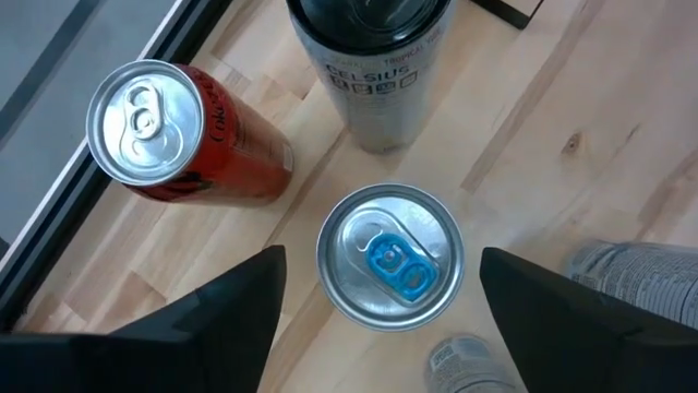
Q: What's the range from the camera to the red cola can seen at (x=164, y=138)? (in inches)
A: 5.8 in.
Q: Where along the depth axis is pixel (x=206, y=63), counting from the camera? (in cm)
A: 27.9 cm.
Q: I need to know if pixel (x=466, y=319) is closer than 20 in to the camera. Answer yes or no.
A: Yes.
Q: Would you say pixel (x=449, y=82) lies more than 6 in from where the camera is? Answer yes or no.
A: Yes.
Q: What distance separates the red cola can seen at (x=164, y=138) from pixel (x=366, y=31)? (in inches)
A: 3.7 in.
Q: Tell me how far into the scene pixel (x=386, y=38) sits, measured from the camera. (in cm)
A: 10.6 cm.
